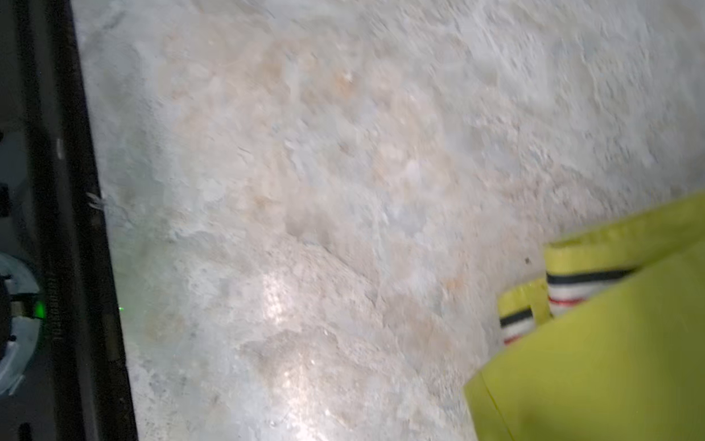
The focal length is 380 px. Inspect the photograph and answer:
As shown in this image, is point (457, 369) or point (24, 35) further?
point (24, 35)

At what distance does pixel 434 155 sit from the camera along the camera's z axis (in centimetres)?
19.0

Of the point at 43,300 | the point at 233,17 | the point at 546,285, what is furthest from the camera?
the point at 233,17

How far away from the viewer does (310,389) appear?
0.582 feet

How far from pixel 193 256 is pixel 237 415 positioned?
77 mm

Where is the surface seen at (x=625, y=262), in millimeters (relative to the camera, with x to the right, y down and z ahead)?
(104, 15, 129)

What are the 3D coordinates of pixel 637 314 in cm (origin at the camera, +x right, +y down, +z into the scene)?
(10.3, 3.2, 12.2)

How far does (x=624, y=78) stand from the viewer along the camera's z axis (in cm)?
17.5

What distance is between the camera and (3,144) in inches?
9.00

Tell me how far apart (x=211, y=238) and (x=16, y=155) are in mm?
102

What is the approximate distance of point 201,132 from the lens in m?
0.23

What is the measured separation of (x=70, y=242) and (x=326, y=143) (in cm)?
13.5

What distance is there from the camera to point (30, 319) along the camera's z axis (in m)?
0.20

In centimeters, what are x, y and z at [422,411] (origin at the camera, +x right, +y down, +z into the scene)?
(3.2, 8.0, 16.2)

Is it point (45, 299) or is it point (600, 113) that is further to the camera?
point (45, 299)

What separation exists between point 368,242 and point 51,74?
203 millimetres

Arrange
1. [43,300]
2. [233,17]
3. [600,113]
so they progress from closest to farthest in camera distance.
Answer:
1. [600,113]
2. [43,300]
3. [233,17]

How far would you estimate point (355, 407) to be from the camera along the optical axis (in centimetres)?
17.0

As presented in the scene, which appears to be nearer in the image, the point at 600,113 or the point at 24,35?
the point at 600,113

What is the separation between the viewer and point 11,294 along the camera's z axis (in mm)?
196

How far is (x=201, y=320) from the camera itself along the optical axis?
199 mm

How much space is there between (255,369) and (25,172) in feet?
0.48

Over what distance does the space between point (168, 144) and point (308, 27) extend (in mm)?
98
